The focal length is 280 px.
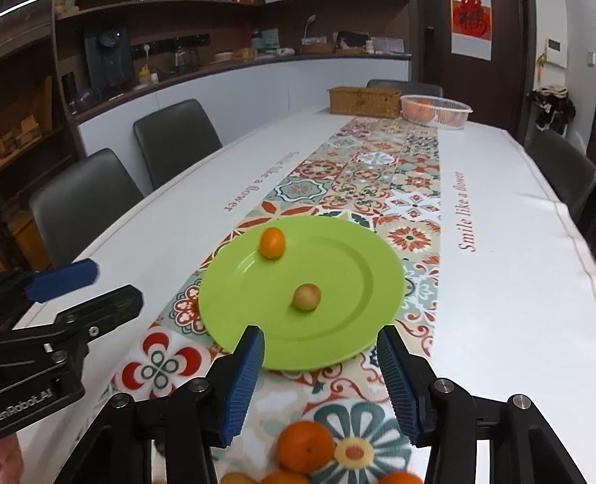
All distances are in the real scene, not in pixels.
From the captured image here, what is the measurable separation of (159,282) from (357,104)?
0.881 meters

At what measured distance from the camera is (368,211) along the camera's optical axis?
409 mm

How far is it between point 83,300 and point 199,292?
0.740ft

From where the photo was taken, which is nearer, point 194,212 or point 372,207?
point 372,207

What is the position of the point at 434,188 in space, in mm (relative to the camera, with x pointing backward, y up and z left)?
(-452, 98, -241)

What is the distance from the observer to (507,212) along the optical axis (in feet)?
1.241

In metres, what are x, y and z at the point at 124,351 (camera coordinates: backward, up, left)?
(-0.253, -0.119, 0.199)

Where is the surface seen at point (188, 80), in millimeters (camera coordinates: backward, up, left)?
(-1097, 769, 535)

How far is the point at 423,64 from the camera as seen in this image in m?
1.706

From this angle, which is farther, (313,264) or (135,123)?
(135,123)

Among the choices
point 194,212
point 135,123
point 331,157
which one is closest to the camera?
point 194,212

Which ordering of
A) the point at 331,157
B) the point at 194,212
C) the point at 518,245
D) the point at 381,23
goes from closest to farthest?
the point at 518,245 → the point at 194,212 → the point at 331,157 → the point at 381,23

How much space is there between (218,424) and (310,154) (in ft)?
2.046

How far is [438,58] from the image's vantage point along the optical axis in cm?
164.6

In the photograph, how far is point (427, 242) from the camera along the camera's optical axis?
0.340 metres

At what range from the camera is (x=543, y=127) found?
123.8 cm

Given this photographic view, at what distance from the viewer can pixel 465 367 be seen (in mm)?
199

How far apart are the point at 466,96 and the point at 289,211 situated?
218.2 centimetres

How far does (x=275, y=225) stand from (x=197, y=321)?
0.160m

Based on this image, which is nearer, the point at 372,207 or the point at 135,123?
the point at 372,207

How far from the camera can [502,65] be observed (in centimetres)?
140.4

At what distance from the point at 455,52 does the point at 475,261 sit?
2.196 meters

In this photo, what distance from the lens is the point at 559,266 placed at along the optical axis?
268mm
